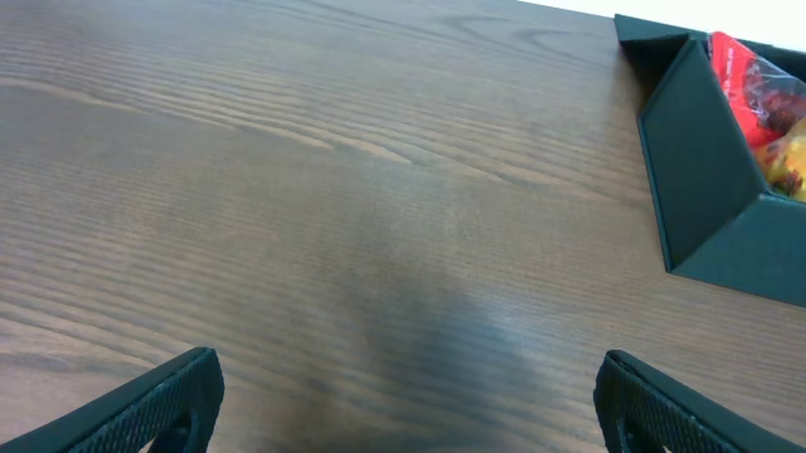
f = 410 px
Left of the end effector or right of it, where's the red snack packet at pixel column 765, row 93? right
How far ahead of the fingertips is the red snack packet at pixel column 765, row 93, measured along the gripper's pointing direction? 23.4 centimeters
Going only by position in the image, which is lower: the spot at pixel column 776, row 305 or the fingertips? the fingertips
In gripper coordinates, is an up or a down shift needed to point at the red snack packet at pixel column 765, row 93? up
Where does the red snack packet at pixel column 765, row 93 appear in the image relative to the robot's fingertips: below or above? above
